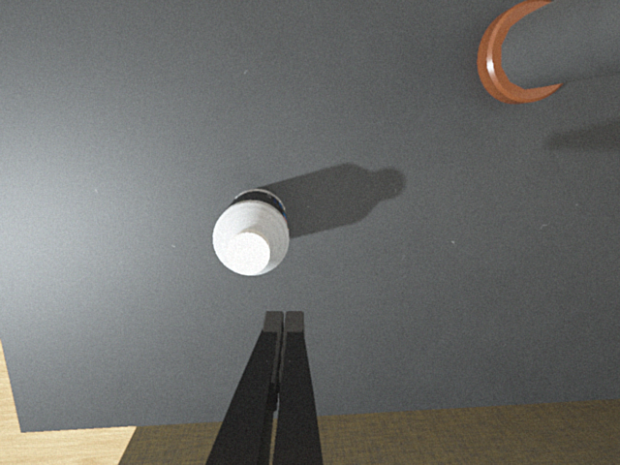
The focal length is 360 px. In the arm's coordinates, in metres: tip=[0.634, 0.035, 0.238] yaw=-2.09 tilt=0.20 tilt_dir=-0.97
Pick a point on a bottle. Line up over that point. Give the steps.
Bottle: pixel (252, 232)
Spot straight below the gripper: (281, 237)
Offset right in the image ~ -0.020 m
Offset up in the image ~ 0.011 m
Image right, in the arm's axes = (cos(yaw), sin(yaw)) = (cos(-2.09), sin(-2.09)) = (-0.496, -0.868)
Image up, in the arm's axes = (-sin(yaw), cos(yaw)) = (0.868, -0.496)
Move = offset right * image right + offset up * image up = -0.020 * (-0.496, -0.868) + 0.011 * (0.868, -0.496) = (0.019, 0.012) m
Target = tip + move = (0.634, 0.035) + (0.019, 0.012) = (0.653, 0.047) m
Distance to move = sqrt(0.019**2 + 0.012**2) = 0.022 m
Lined up to begin with (within 0.02 m)? 0.022 >= 0.02, so no
